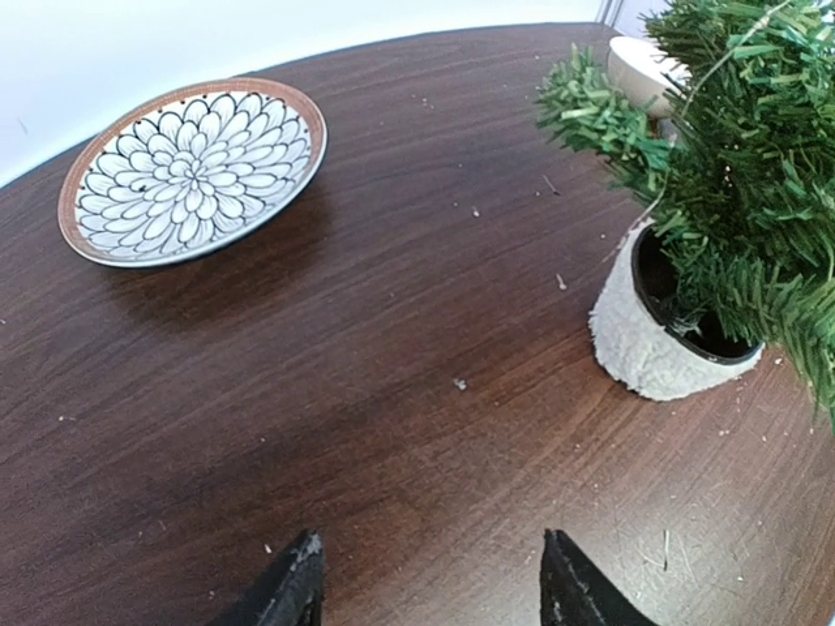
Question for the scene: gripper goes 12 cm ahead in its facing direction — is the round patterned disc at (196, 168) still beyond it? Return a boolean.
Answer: True
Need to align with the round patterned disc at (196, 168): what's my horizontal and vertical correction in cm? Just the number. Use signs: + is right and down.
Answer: -18.2, -7.7
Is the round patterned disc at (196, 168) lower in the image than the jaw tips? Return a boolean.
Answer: False
